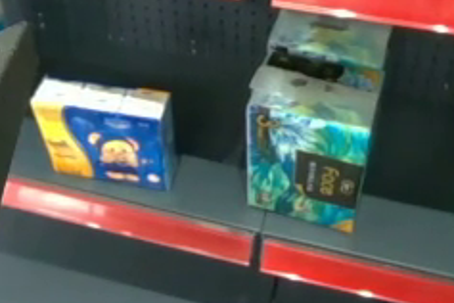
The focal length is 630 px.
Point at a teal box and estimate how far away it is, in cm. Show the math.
Position in the image: (307, 114)
Opposite edges: (247, 134), (365, 162)
Size in pixels = sqrt((365 - 247)^2 + (162 - 134)^2) = 121 px
Physical size: about 12.9 cm
Distance from the camera = focal length * physical size / size in pixels = 630 * 12.9 / 121 = 67.2 cm
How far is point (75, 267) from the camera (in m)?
1.115
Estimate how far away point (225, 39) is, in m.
0.954
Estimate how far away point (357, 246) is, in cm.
74.7
